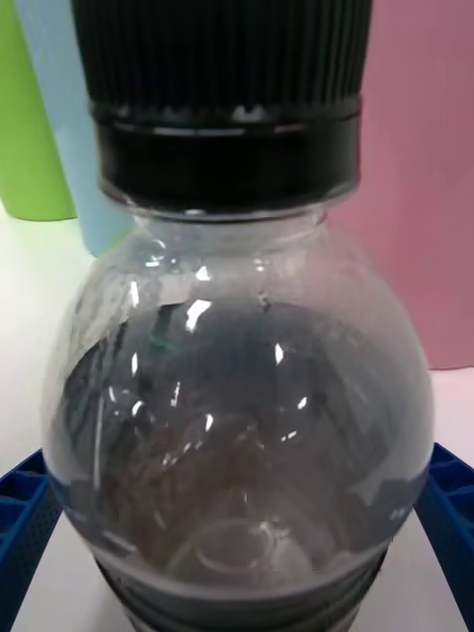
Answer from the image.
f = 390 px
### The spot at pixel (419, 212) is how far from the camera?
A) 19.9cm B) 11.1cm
A)

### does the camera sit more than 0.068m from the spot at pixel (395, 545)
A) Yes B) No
A)

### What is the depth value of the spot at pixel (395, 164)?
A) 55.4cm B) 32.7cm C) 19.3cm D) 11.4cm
C)

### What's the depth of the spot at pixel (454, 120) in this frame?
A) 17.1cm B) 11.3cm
A)

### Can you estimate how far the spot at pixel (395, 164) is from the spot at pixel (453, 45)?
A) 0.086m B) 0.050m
B)

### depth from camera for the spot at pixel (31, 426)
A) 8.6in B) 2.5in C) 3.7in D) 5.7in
A)

